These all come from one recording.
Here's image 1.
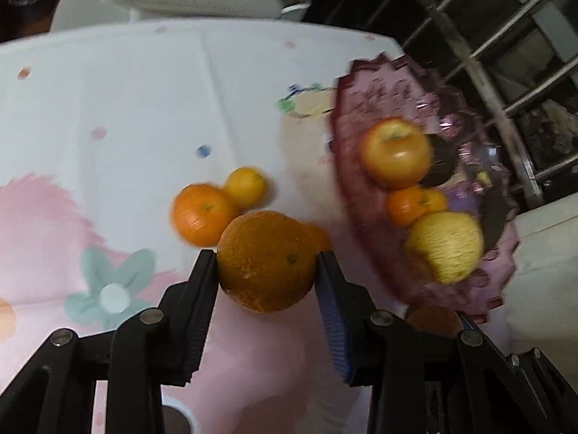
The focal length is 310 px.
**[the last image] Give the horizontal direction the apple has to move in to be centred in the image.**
Left.

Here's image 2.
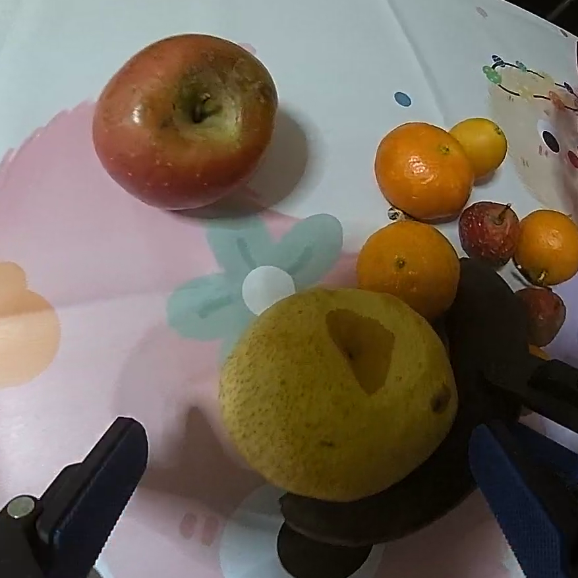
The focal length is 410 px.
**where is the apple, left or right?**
Left.

